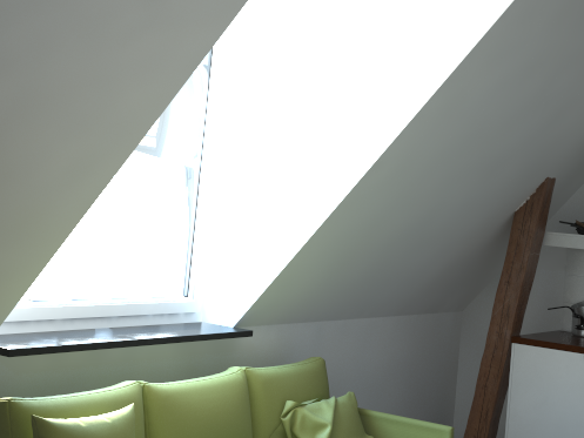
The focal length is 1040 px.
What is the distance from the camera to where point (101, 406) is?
3951mm

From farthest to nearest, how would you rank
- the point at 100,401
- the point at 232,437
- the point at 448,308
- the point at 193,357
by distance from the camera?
the point at 448,308
the point at 193,357
the point at 232,437
the point at 100,401

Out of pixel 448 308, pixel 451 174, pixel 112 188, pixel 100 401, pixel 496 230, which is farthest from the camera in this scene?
pixel 112 188

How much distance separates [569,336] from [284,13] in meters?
2.79

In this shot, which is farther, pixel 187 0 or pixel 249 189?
pixel 249 189

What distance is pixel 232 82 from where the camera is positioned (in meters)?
5.19

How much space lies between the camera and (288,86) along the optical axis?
196 inches

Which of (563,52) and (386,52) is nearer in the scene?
(386,52)

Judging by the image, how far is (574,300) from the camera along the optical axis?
6648mm

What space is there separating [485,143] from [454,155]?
0.23 metres

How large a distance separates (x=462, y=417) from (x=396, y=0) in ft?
11.3

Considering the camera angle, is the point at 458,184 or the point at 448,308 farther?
the point at 448,308

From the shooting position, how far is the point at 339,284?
216 inches

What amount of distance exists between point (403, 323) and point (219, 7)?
11.8 ft

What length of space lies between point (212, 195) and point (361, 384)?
63.8 inches

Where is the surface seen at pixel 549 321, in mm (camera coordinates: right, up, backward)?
(1671, -663, -6745)

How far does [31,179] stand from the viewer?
3.37 metres

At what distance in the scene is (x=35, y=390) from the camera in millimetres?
4163

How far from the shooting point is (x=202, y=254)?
5174mm

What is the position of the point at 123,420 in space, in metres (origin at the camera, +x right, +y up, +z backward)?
(-0.59, -0.71, -3.81)

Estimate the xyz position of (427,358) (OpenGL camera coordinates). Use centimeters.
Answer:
(87, -90, -675)

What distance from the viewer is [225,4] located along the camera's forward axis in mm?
3254

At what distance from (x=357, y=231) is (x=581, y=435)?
1860 mm
